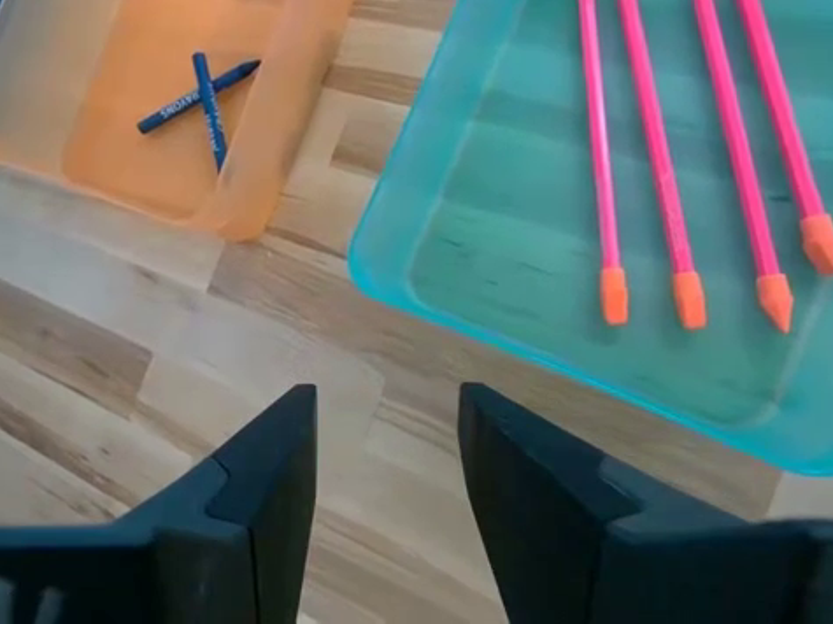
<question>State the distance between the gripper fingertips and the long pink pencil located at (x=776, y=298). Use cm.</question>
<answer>About 21.8 centimetres</answer>
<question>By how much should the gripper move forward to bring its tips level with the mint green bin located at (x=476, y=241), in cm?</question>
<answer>About 18.5 centimetres</answer>
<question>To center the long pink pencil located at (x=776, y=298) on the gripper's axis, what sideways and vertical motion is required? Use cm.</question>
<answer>Right by 17.3 centimetres and down by 2.4 centimetres</answer>
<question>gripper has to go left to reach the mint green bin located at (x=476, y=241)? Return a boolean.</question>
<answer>False</answer>
